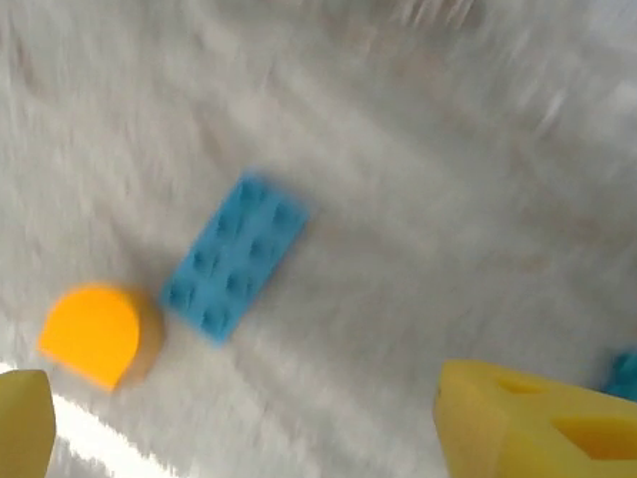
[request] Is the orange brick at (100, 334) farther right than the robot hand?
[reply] No
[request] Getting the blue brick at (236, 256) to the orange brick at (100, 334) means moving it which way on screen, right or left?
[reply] left
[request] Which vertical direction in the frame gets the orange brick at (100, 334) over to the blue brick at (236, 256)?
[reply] up
